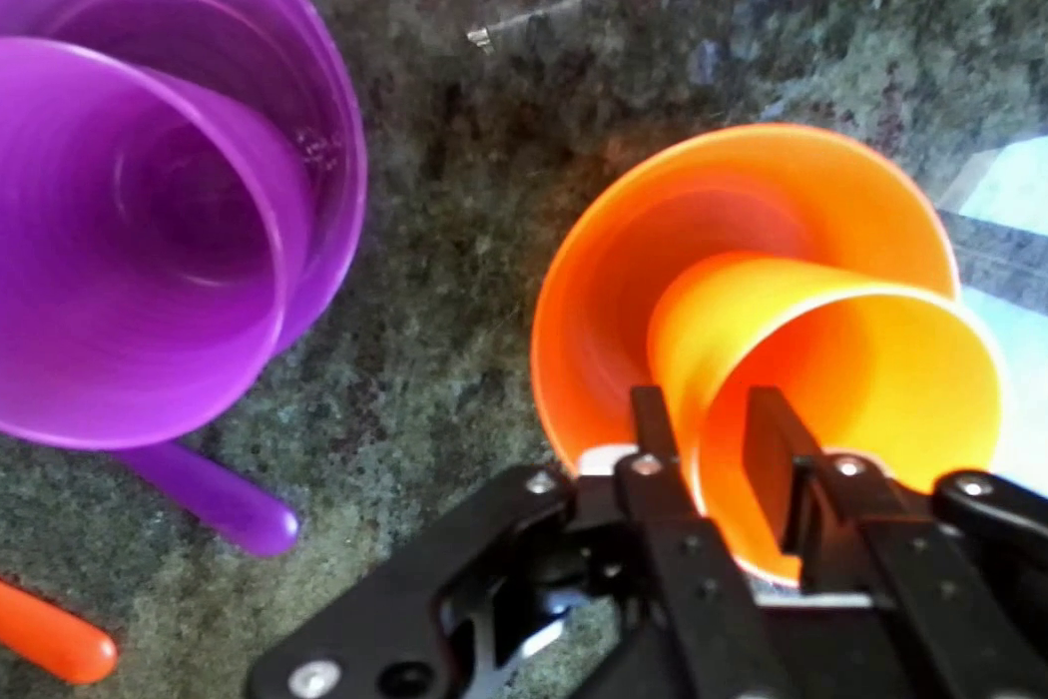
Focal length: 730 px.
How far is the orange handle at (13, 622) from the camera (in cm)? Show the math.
Physical size ~ 2.0 cm
Endpoints: (2, 644), (29, 593)
Size in pixels = sqrt((29 - 2)**2 + (644 - 593)**2) = 58 px
Depth = focal length * physical size / size in pixels = 730 * 2.0 / 58 = 25.2 cm
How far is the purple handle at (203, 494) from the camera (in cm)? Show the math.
Physical size ~ 1.9 cm
Endpoints: (193, 513), (221, 466)
Size in pixels = sqrt((221 - 193)**2 + (513 - 466)**2) = 55 px
Depth = focal length * physical size / size in pixels = 730 * 1.9 / 55 = 25.2 cm
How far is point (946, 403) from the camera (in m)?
0.19
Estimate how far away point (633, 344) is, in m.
0.24
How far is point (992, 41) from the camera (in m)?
0.23
